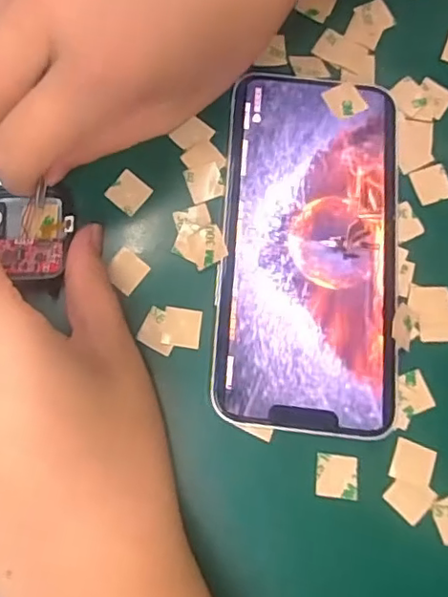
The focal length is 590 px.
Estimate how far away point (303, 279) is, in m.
0.236
